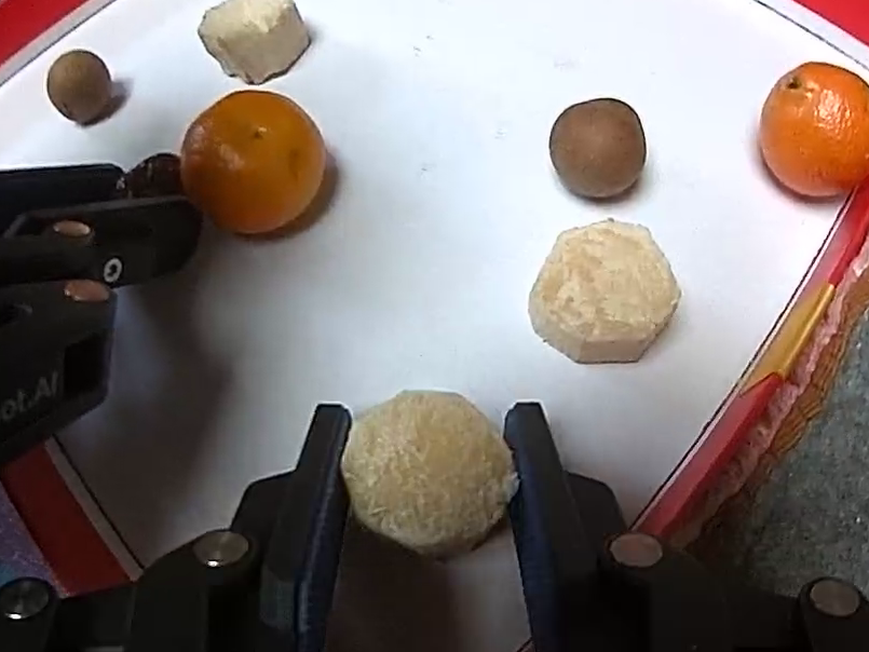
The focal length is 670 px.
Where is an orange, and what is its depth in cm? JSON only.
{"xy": [254, 154], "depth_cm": 13.6}
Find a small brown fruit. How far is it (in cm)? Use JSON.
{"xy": [595, 140], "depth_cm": 14.0}
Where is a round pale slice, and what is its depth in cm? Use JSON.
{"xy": [428, 466], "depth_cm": 9.6}
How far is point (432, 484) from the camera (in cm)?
9.5
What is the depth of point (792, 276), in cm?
14.1
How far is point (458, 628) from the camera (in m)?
0.107
